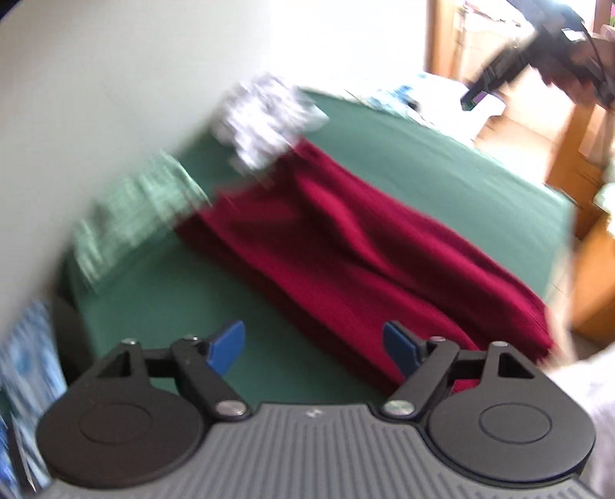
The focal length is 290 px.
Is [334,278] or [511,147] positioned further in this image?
[511,147]

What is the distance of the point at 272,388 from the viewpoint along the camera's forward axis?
286mm

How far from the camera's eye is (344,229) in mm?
341

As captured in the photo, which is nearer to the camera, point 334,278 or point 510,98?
point 334,278

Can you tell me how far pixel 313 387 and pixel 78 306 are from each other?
0.425m

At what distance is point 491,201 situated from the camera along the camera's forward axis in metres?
0.417

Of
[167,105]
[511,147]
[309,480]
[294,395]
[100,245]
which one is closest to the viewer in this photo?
[309,480]

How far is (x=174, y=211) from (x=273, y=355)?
0.969 ft

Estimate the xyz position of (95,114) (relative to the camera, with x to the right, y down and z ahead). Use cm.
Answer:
(-44.3, -28.2, 39.1)

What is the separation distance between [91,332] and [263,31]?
2.514 feet

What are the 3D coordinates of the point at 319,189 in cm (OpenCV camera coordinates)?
(0.4, -9.5, 40.5)

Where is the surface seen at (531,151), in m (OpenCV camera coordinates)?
(1.651, -0.801, 1.628)

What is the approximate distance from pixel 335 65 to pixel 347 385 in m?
0.934

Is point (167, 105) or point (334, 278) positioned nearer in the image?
point (334, 278)

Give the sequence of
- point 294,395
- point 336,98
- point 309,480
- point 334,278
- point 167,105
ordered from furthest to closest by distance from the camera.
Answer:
point 336,98 > point 167,105 > point 334,278 > point 294,395 > point 309,480

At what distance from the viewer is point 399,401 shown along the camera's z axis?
0.201ft

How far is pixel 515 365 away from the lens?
7.2 cm

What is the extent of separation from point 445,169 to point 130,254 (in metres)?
0.573

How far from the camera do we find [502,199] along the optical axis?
0.418 metres

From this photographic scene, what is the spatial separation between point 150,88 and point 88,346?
20.26 inches

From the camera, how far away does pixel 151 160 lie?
0.553 meters

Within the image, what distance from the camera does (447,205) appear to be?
0.419 m

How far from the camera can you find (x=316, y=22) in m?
0.642
